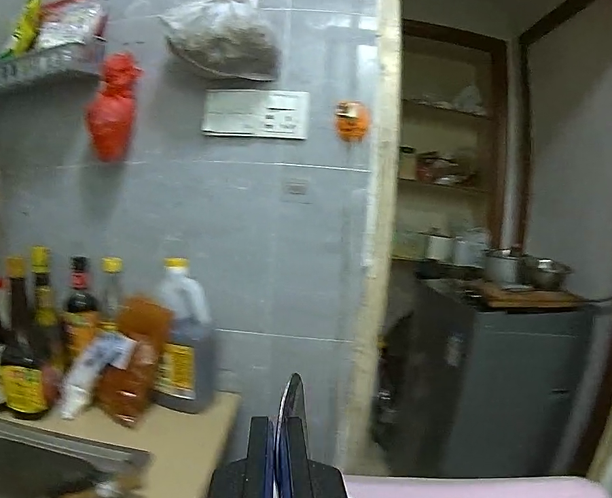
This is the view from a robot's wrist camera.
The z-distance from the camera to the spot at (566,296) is 121.0 centimetres.
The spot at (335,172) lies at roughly 70.8 centimetres from the camera.
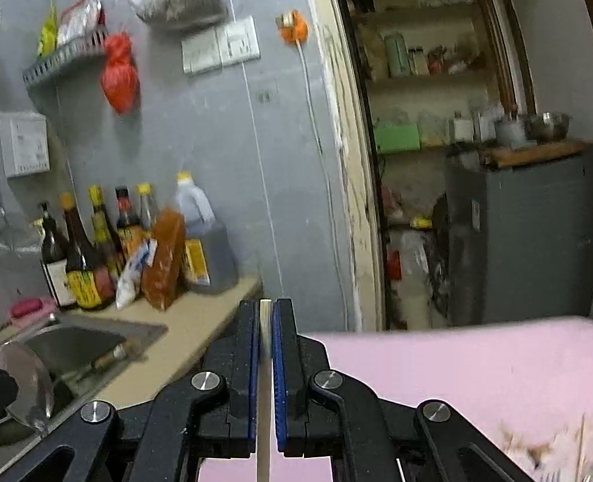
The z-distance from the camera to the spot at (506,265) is 99.1 centimetres.
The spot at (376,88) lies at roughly 183.8 centimetres from the camera.
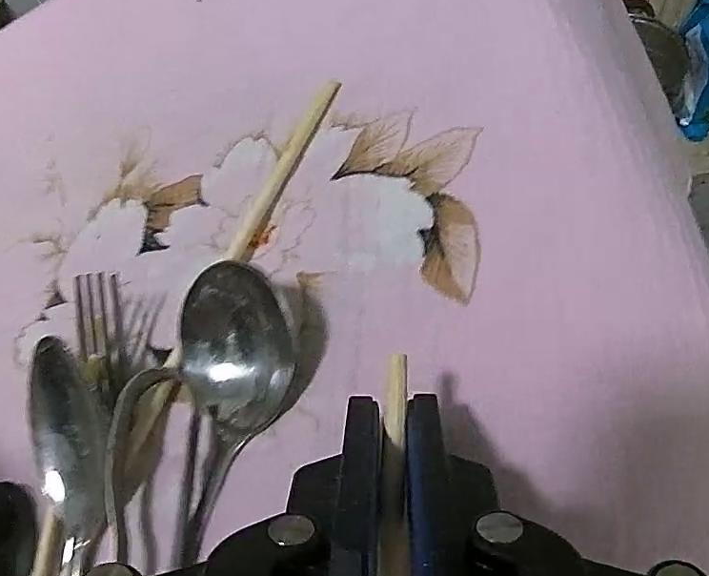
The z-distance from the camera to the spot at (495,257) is 14.4 centimetres.
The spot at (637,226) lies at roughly 13.2 centimetres from the camera.
